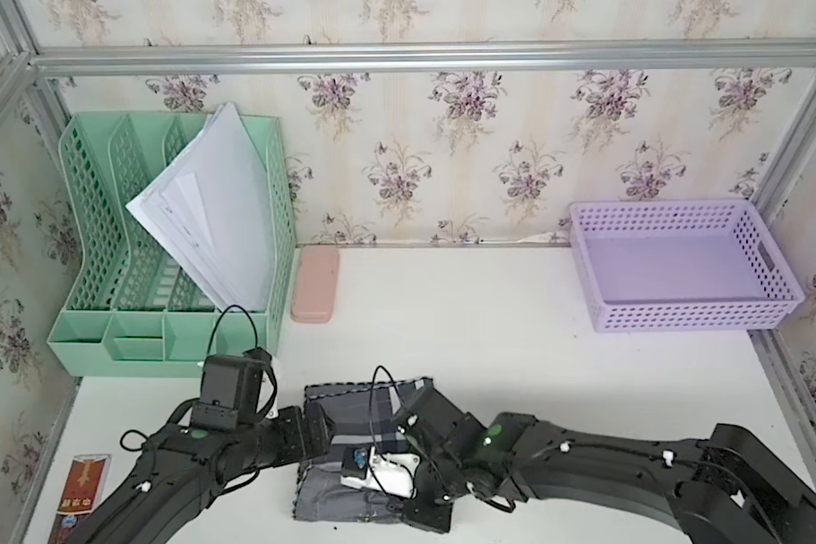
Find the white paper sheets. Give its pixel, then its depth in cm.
(211, 206), 96.6 cm
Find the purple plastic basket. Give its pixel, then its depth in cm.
(705, 262), 119.8 cm
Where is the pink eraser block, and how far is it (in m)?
(315, 280), 1.191 m
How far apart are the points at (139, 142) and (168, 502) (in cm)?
73.6
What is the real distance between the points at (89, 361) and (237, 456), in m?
0.481
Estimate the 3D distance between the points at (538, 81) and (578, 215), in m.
0.272
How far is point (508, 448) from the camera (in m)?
0.638
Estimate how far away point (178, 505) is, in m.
0.563
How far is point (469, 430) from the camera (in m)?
0.701
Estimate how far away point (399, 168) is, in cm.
115.6
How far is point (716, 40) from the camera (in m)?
0.981
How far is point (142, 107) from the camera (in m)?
1.044
